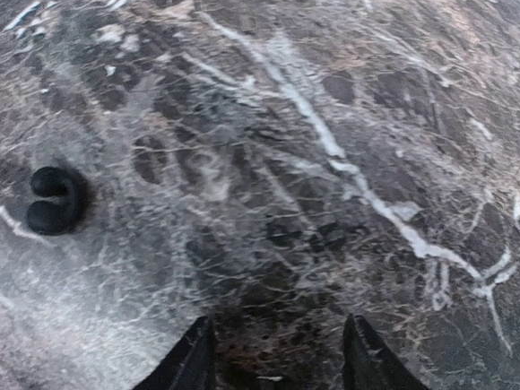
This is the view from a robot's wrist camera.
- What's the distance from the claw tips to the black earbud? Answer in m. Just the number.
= 0.09
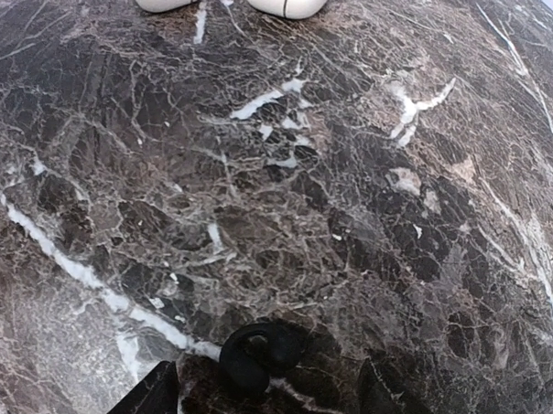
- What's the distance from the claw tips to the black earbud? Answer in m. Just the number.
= 0.01
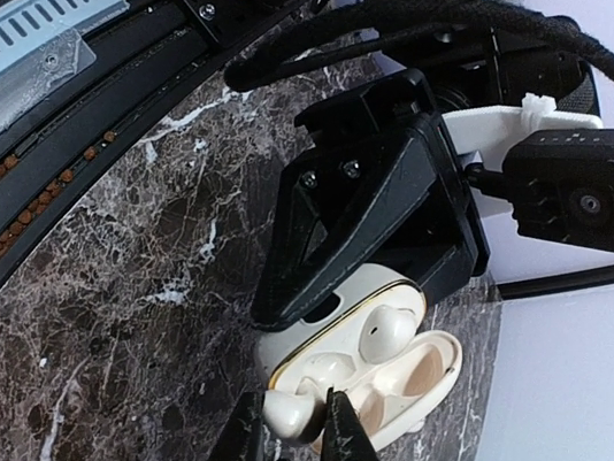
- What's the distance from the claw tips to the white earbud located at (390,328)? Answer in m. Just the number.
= 0.03
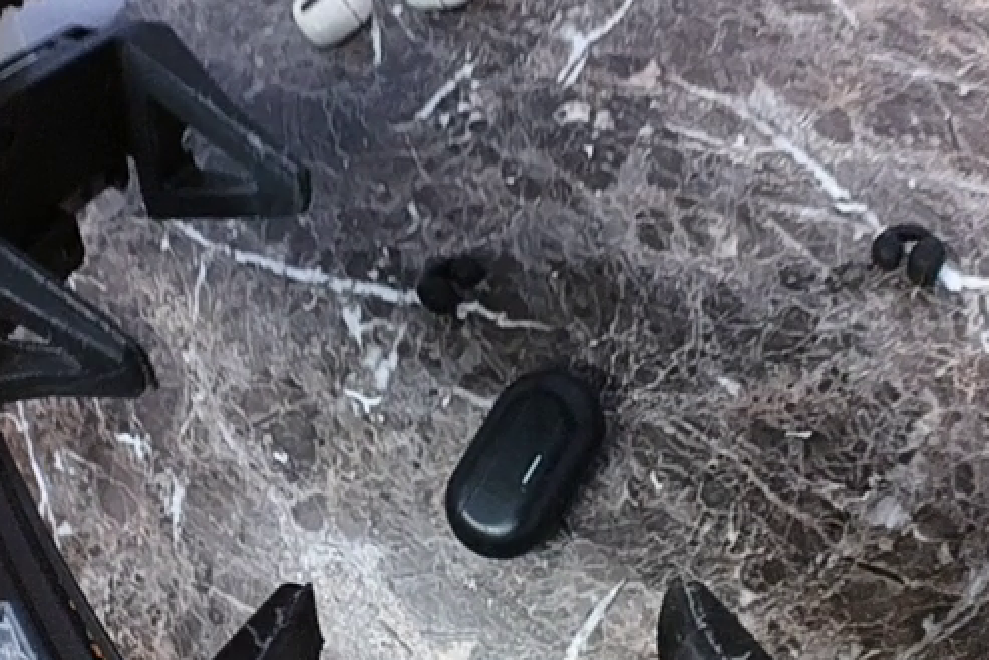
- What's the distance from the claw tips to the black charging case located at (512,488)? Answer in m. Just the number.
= 0.12
